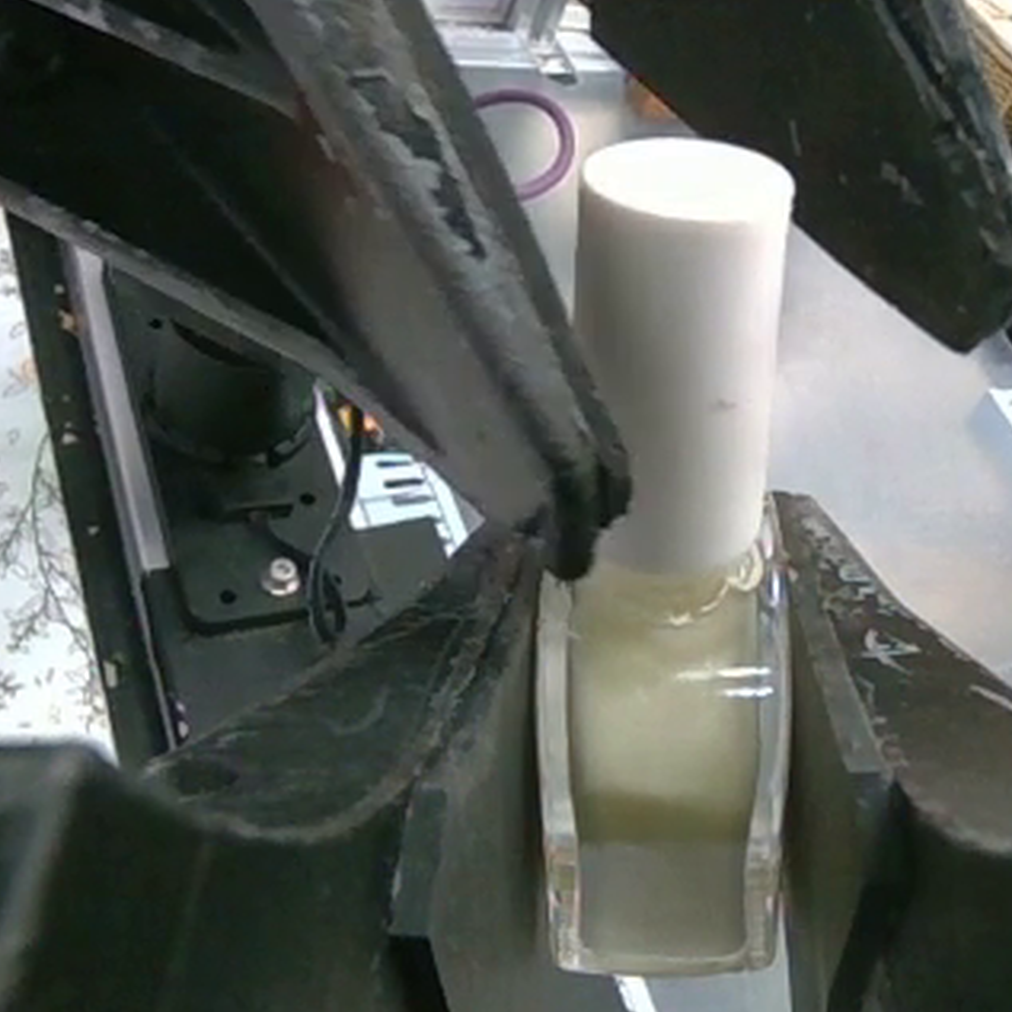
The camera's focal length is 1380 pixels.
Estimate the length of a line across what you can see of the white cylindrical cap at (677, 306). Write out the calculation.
Real size ≈ 3.4 cm
Edges: (655, 574), (691, 141)
Apparent size = sqrt((691 - 655)^2 + (574 - 141)^2) = 434 px
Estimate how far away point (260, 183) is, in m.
0.107
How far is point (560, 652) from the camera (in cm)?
11.1
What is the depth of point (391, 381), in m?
0.103
